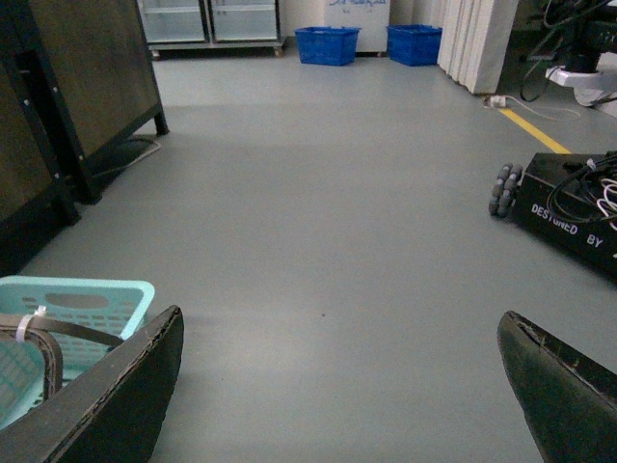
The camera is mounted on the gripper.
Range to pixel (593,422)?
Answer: The depth is 70 mm.
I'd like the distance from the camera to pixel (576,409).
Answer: The depth is 74 mm.
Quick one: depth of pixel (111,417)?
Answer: It's roughly 68 mm from the lens.
